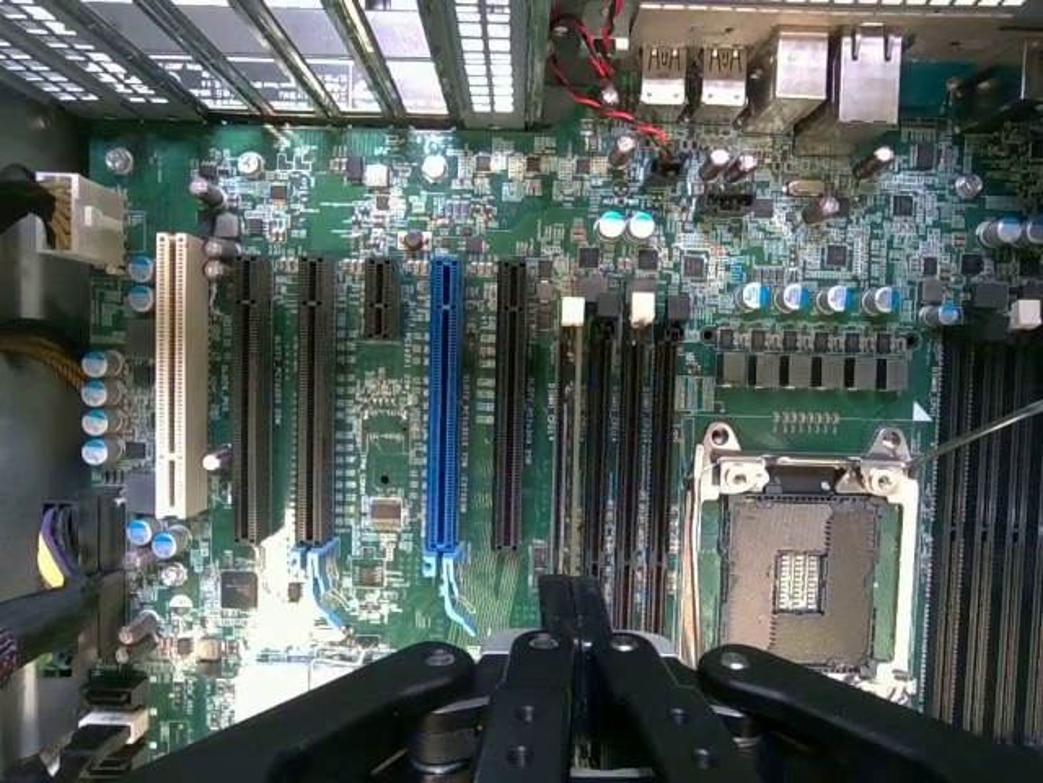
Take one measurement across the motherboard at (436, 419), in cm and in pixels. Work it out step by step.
Actual size ~ 26.9 cm
Edges: (99, 441), (940, 388)
Size in the image = sqrt((940 - 99)**2 + (441 - 388)**2) = 843 px
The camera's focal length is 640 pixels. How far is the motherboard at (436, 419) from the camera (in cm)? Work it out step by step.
Distance from the camera = focal length * actual size / size in the image = 640 * 26.9 / 843 = 20.4 cm
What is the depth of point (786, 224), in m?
0.204
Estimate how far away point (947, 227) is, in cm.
20.4
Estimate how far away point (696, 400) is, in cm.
20.6
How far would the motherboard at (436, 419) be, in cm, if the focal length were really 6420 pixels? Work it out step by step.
Distance from the camera = focal length * actual size / size in the image = 6420 * 26.9 / 843 = 204.9 cm
